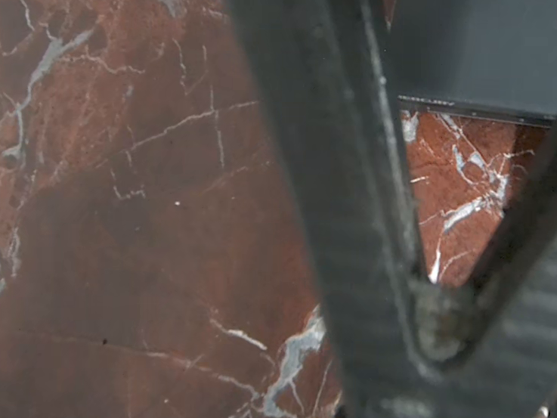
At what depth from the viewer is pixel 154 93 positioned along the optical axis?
0.20m

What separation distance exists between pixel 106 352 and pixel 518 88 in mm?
150

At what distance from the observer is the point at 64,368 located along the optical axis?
0.19 metres

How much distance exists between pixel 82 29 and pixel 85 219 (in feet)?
0.23

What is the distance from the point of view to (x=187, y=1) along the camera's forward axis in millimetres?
196

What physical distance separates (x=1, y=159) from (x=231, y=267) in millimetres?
100

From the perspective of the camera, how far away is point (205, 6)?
0.633ft

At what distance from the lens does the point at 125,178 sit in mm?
195

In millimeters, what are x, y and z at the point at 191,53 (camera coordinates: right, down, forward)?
(-30, -54, 192)

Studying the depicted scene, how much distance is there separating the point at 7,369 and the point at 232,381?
0.259 ft

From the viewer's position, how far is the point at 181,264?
0.18 meters

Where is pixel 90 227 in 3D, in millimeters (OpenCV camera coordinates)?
(-61, 4, 197)

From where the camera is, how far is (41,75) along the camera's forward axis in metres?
0.21

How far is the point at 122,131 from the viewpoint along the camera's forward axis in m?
0.20

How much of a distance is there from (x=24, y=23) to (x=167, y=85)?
0.07 m

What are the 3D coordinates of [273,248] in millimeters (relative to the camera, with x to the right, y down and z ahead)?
(0, 11, 171)

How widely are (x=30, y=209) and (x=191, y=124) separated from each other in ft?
0.21

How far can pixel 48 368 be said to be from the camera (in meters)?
0.20
